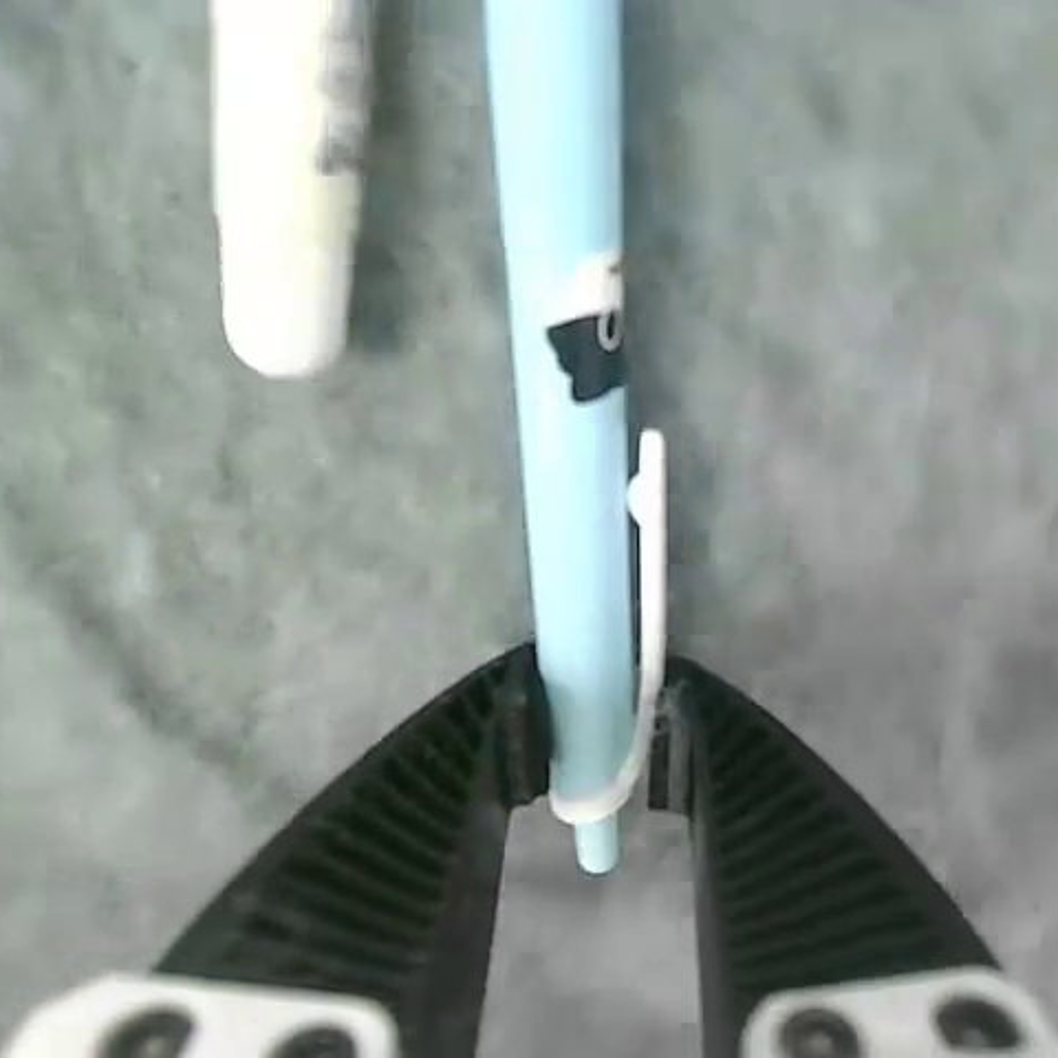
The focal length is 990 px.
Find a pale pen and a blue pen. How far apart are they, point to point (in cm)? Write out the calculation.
Pale pen: at (289, 201), depth ≈ 9.2 cm
Blue pen: at (567, 329), depth ≈ 9.1 cm
Difference across the image ≈ 2.8 cm
Depth difference = 9.2 - 9.1 = 0.1 cm
Total distance = sqrt(difference across the image^2 + depth difference^2) = sqrt(2.8^2 + 0.1^2) = 2.8 cm
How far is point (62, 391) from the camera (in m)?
0.111
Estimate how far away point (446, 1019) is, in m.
0.084
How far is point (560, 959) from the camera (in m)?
0.148
